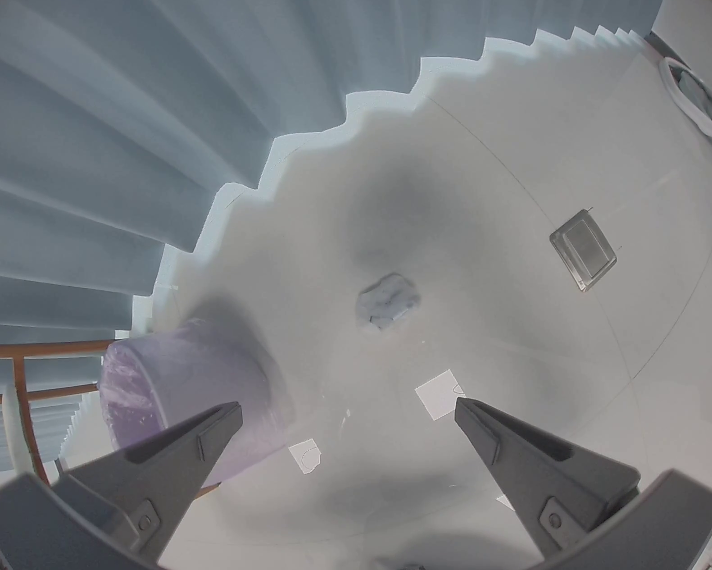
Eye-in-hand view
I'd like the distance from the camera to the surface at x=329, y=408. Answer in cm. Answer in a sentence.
Measured from the camera, the surface at x=329, y=408 is 38.7 cm away.

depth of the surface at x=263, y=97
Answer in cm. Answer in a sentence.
From the viewpoint of this photo, the surface at x=263, y=97 is 34.9 cm away.

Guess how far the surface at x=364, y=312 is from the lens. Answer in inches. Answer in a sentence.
The surface at x=364, y=312 sits 13.9 in from the camera.

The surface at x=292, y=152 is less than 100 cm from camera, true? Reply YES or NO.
YES.

